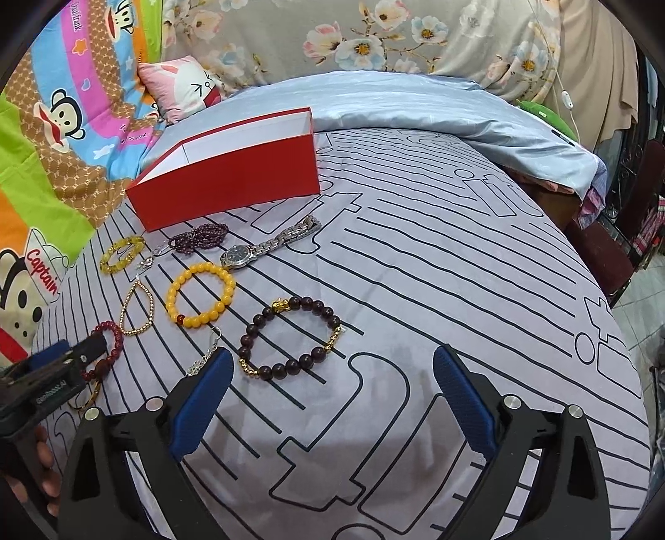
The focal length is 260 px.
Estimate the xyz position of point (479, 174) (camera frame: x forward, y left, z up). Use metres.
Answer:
(0.266, -0.181, 0.131)

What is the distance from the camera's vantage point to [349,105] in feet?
1.46

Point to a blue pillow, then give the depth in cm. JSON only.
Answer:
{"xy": [416, 108], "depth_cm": 42.6}

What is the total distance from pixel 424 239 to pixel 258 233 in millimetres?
144

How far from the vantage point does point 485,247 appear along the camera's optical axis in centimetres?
18.4

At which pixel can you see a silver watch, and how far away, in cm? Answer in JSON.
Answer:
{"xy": [266, 245], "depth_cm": 20.8}

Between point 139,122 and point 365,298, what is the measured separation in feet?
3.01

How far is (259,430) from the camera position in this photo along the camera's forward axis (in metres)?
0.11

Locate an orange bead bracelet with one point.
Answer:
(200, 295)

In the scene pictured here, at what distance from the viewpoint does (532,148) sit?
365 millimetres

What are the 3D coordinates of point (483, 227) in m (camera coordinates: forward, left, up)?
(0.200, -0.134, 0.046)

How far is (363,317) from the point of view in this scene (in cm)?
15.7

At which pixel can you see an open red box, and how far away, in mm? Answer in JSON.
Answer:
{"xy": [233, 183], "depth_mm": 235}

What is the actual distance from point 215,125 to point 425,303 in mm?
598

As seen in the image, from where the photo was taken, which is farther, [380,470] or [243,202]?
[243,202]

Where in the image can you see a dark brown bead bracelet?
(291, 337)

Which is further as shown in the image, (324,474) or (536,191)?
(536,191)

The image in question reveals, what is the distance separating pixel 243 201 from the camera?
253 millimetres

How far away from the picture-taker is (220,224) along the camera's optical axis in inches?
9.39

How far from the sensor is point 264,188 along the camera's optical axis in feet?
0.80

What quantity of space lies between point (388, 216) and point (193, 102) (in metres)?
1.03

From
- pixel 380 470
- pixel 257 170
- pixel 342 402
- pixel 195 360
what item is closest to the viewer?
pixel 380 470
